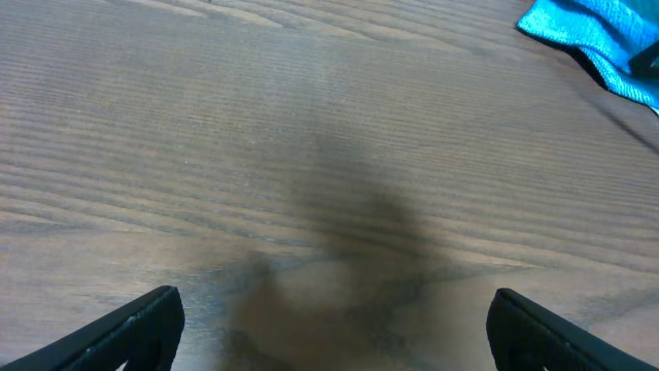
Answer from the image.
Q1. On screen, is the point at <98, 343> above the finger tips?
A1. nope

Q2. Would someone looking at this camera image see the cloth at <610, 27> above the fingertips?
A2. yep

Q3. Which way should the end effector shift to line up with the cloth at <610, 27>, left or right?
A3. right

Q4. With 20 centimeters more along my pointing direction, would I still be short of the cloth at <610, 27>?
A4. yep

